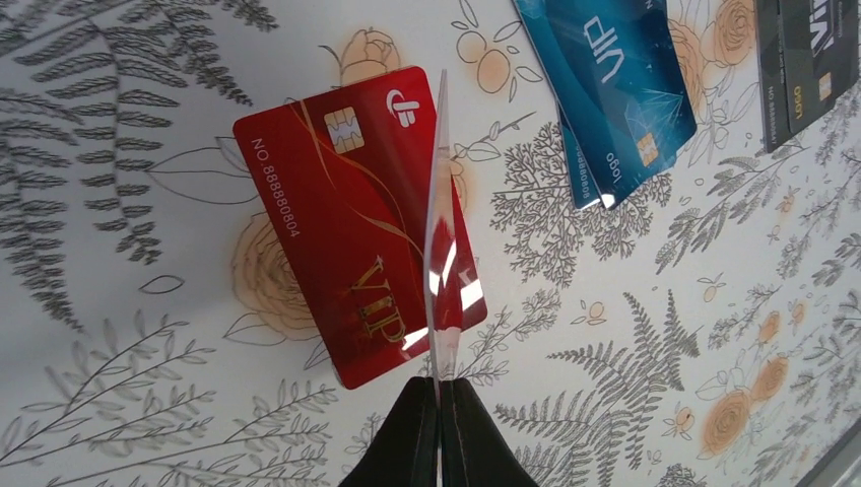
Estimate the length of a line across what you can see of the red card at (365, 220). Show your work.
Physical span ≈ 8.2 cm
Opposite edges: (326, 93), (408, 359)
Span in the image = sqrt((408 - 326)^2 + (359 - 93)^2) = 278 px
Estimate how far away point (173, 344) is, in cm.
11.3
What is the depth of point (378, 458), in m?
0.060
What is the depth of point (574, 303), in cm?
17.1
